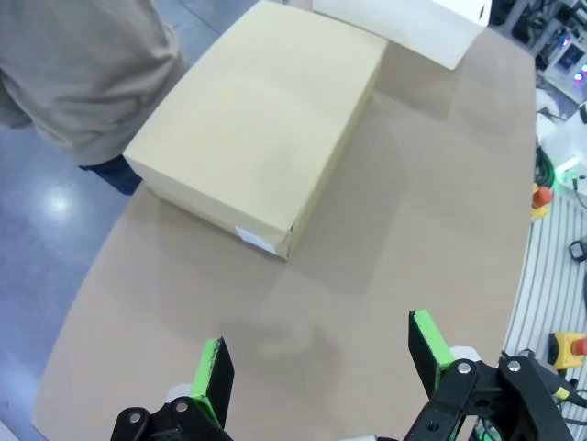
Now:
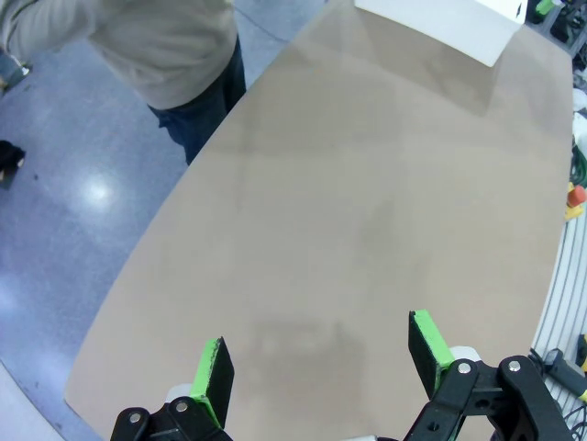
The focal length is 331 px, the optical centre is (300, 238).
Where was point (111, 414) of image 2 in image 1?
[78, 439]
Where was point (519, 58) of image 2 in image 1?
[481, 60]
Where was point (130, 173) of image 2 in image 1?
[89, 184]
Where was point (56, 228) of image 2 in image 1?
[17, 243]
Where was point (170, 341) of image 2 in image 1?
[130, 362]
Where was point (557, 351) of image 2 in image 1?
[528, 351]
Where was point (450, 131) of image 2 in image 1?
[411, 136]
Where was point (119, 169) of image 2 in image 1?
[78, 181]
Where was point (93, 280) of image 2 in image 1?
[55, 296]
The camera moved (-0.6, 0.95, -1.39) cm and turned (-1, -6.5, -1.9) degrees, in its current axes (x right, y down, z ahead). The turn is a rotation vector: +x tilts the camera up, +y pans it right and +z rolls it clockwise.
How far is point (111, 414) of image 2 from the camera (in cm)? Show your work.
In image 1: (78, 439)
Lens distortion: too large to triangulate
Depth by eye ~ 38.8 cm
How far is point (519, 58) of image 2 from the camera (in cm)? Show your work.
In image 1: (481, 60)
Lens distortion: too large to triangulate
Depth by eye ~ 57.2 cm
